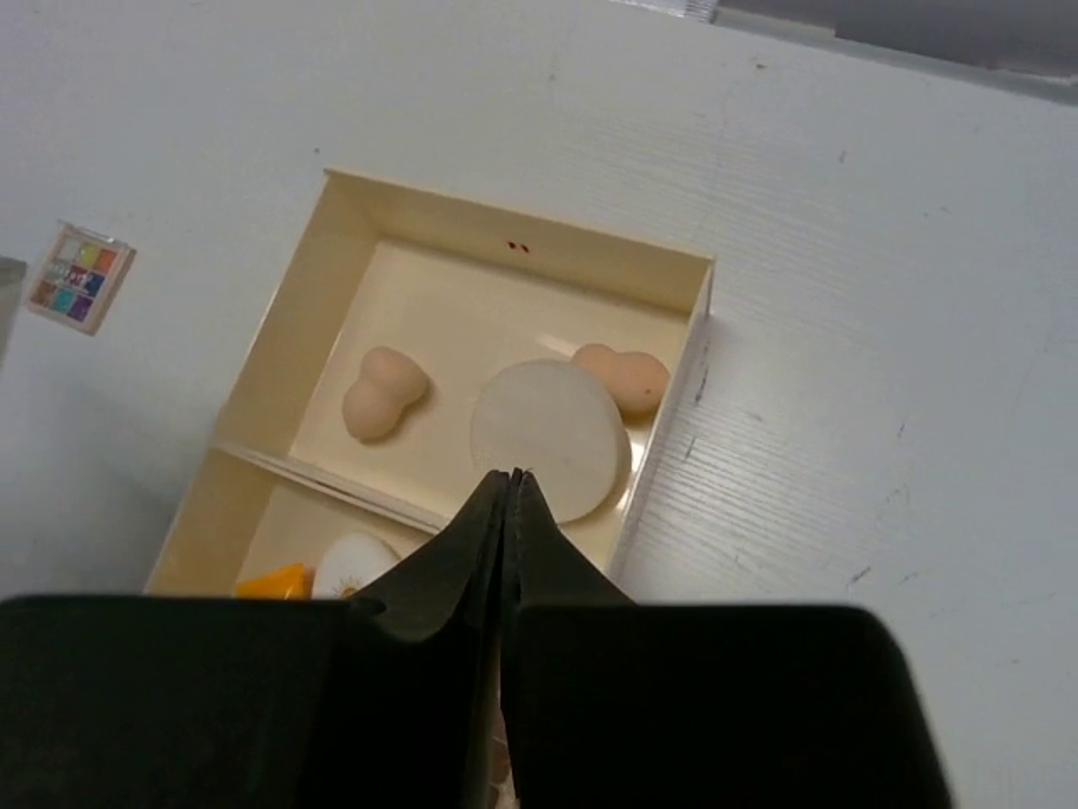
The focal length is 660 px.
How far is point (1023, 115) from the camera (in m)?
0.366
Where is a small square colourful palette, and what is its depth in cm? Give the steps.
Position in the image: (85, 268)
Edges: (58, 320), (100, 236)
Size in the image = √((100 - 58)² + (320 - 236)²) = 94 px
Real size ≈ 6.9 cm
Distance = focal length × real size / size in the image = 660 × 6.9 / 94 = 48.4 cm
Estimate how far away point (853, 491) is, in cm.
34.2
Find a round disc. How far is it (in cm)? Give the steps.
Position in the image: (544, 417)
Edges: (484, 389), (617, 475)
Size in the image = √((617 - 484)² + (475 - 389)²) = 158 px
Real size ≈ 8.6 cm
Distance = focal length × real size / size in the image = 660 × 8.6 / 158 = 35.9 cm
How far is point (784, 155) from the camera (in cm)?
39.0
